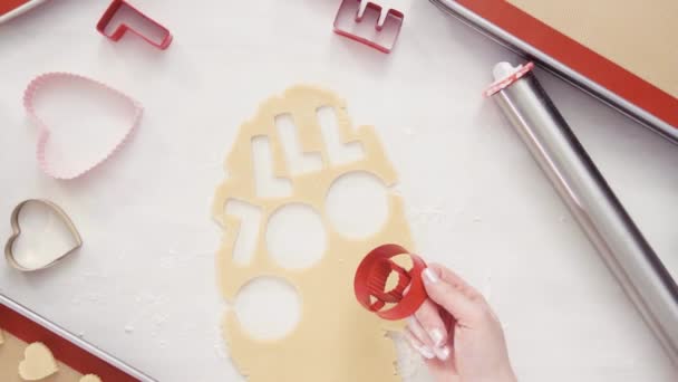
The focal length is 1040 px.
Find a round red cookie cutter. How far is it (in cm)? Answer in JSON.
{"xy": [378, 280], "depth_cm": 89.2}
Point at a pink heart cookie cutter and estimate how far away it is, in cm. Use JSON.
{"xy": [47, 132], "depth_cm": 97.0}
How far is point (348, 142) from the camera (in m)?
0.969
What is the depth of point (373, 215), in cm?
96.7
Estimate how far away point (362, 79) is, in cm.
96.7
